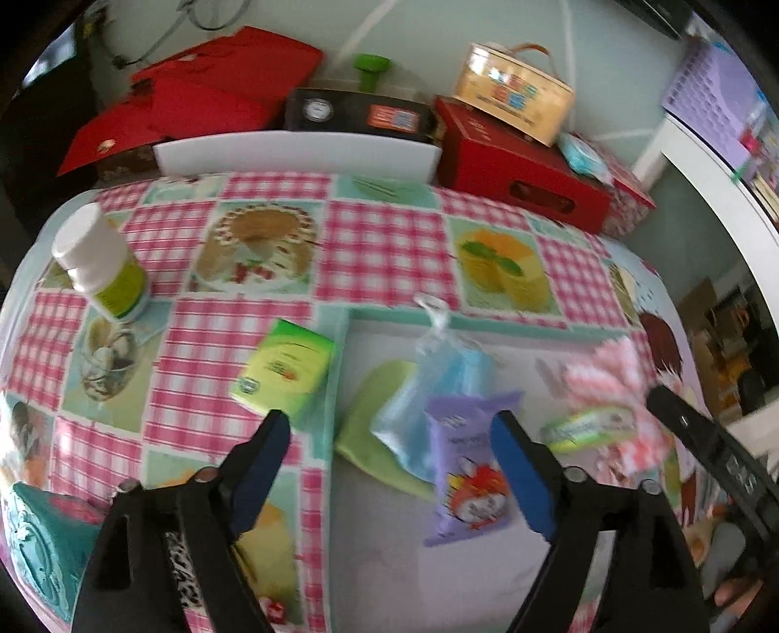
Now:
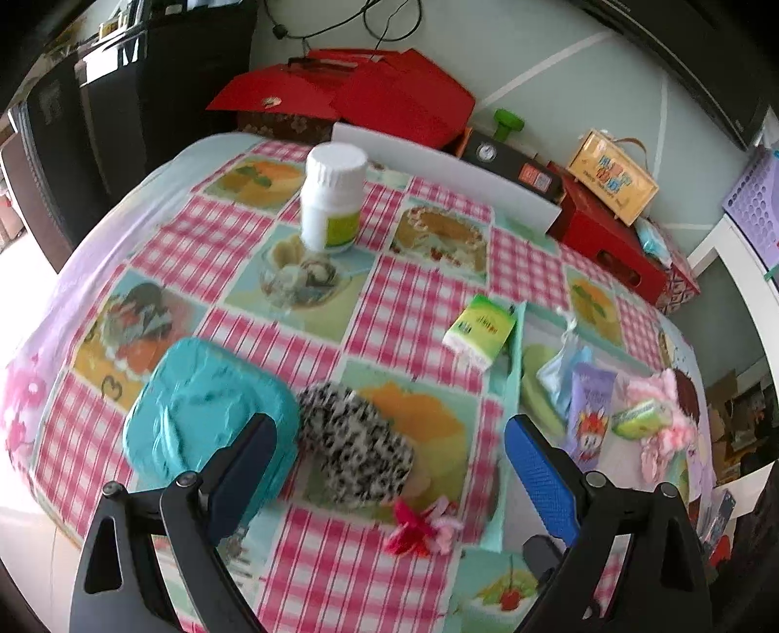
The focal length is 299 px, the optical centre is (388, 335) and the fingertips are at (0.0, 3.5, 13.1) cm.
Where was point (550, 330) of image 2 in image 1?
[412, 332]
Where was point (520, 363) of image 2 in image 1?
[331, 419]
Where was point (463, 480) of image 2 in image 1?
[295, 573]
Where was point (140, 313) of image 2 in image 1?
[21, 434]
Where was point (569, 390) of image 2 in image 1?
[425, 442]
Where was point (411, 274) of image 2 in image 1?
[210, 314]
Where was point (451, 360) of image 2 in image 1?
[254, 426]
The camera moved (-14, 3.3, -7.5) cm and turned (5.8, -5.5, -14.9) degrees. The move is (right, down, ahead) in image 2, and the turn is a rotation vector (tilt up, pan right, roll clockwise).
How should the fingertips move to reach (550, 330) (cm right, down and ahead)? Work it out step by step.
Match in image 1: (412, 332)
Lens distortion: too large to triangulate
Depth by eye ≈ 29.1 cm
Right of the camera ≈ 17.6 cm
Down from the camera ≈ -0.5 cm
From the fingertips = (right, down, depth) - fingertips = (17.6, -0.5, 29.1) - (0.0, 3.5, 13.1) = (17.6, -4.0, 16.0) cm
Would the fingertips close on that exact spot? no
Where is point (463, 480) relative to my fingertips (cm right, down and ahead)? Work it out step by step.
Match in image 1: (295, 573)
Lens distortion: too large to triangulate
Depth by eye ≈ 20.3 cm
Right of the camera ≈ 5.7 cm
Down from the camera ≈ 11.1 cm
From the fingertips = (right, down, depth) - fingertips = (5.7, 11.1, 20.3) - (0.0, 3.5, 13.1) = (5.7, 7.6, 7.2) cm
Would the fingertips close on that exact spot? no
